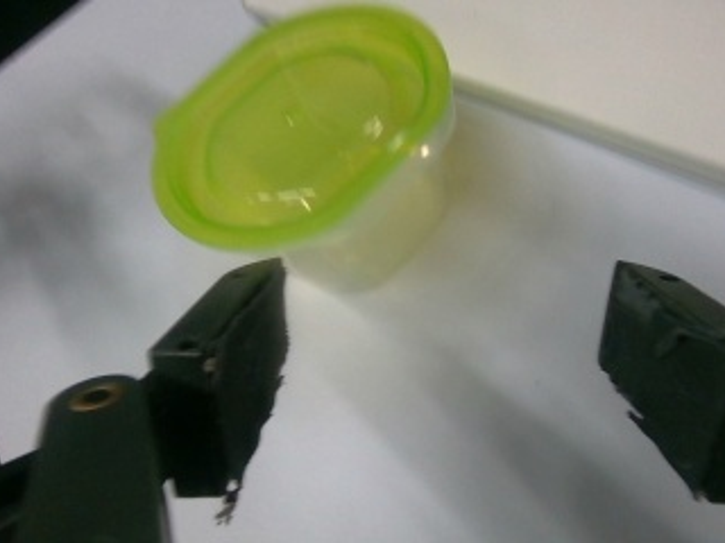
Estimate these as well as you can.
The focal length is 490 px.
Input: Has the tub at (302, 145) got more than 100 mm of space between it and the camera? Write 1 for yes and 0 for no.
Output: 1
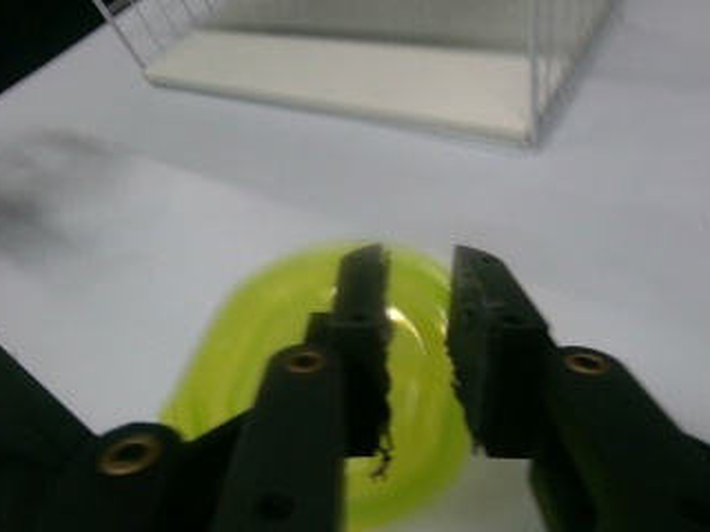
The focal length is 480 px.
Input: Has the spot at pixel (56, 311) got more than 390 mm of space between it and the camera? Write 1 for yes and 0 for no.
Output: 0
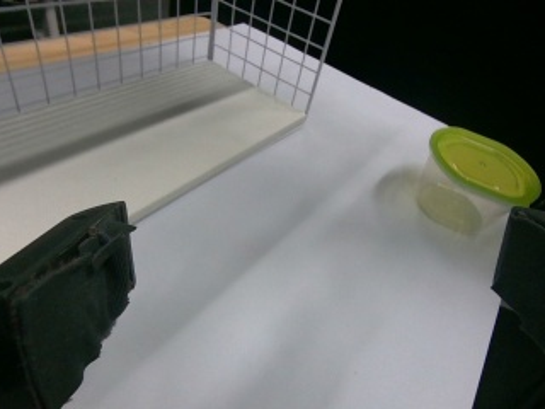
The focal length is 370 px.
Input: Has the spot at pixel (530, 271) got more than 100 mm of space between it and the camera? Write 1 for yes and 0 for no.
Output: 0
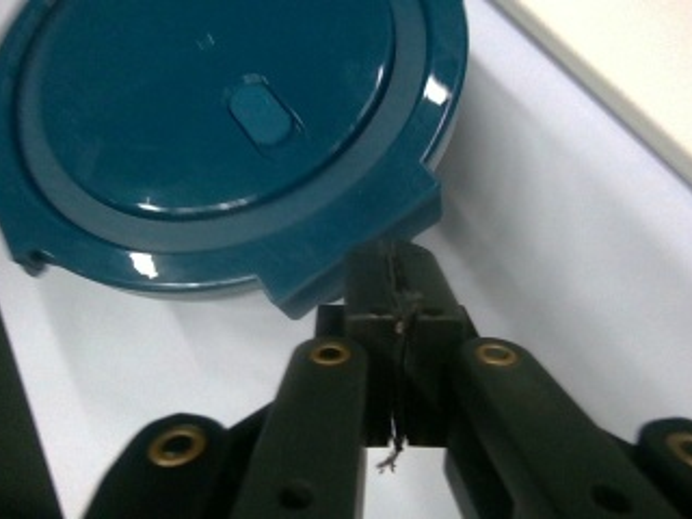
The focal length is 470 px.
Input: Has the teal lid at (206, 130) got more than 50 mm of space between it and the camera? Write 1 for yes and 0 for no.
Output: 1
